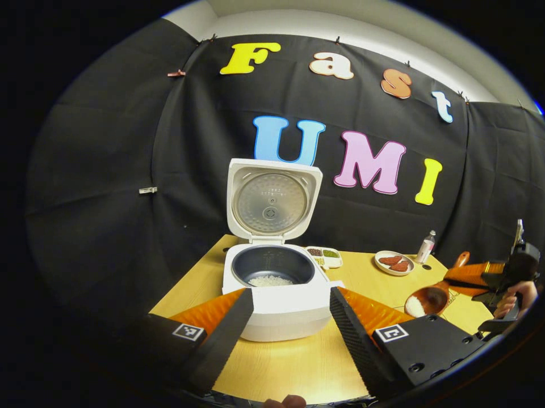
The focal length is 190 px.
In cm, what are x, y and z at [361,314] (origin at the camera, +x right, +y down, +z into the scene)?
(5.5, 8.1, 8.5)

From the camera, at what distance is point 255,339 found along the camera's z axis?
27.6 cm

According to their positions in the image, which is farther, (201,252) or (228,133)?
(201,252)

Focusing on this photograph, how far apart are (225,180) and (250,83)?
0.555 metres

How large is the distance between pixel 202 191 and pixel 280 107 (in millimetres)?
576

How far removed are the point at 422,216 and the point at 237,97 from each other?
1.234m

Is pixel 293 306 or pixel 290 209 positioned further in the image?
pixel 290 209

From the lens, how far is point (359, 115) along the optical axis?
0.694 meters

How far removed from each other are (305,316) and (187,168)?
0.835 meters

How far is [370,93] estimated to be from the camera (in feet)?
2.124

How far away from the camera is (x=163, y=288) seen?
0.835 m

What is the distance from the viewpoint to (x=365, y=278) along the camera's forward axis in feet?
1.840

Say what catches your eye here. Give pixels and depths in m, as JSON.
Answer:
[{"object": "open rice cooker", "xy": [273, 272], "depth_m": 0.514}]

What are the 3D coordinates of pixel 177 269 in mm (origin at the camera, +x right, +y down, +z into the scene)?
(-573, 434, 914)

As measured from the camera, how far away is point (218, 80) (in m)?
0.679

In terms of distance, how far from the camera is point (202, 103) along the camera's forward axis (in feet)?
2.351

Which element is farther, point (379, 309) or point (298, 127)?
point (298, 127)

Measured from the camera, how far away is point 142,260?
0.712 metres
